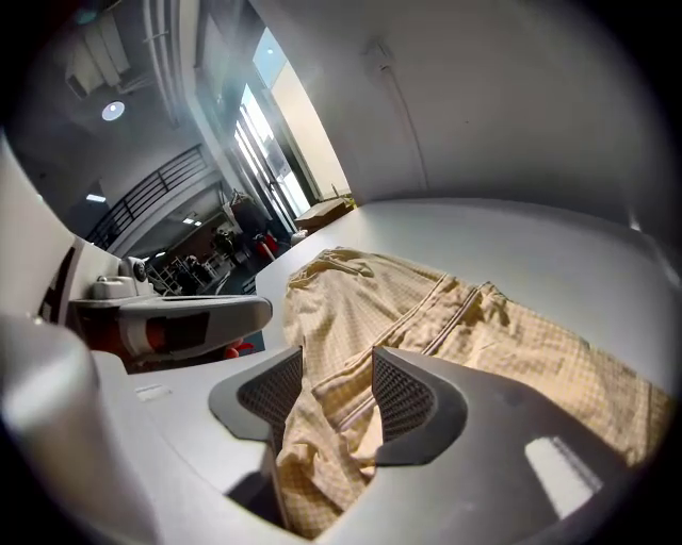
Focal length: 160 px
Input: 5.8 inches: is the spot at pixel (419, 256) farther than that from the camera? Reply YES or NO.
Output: YES
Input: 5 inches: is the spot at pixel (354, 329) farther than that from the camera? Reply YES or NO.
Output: YES
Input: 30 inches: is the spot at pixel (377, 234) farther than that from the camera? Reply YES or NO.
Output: NO
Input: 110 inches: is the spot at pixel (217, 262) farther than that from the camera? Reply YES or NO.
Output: YES
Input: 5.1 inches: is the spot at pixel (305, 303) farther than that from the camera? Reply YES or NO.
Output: YES
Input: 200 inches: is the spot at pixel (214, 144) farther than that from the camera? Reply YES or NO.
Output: NO
